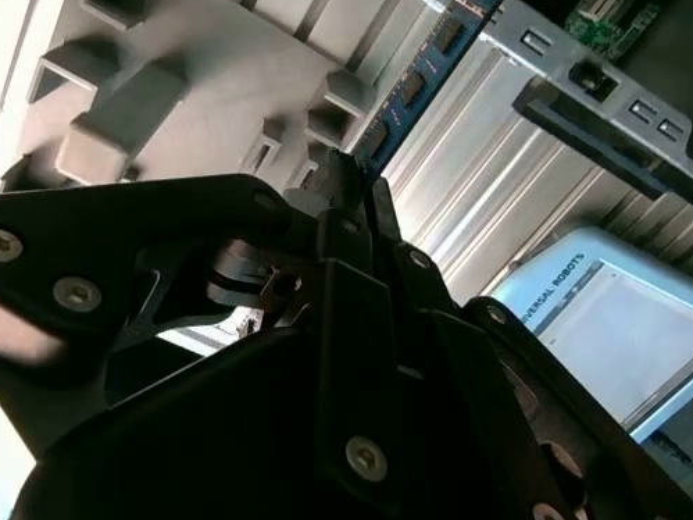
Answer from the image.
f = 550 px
> Guess how far the blue-green board near (425, 68) is from the lens. Use mm.
150 millimeters
> the camera and the surface at (535, 106) less than 100 millimeters apart? True or false?
false
> Looking at this photo, is the surface at (590, 198) or the surface at (357, 321) farther from where the picture was taken?
the surface at (590, 198)
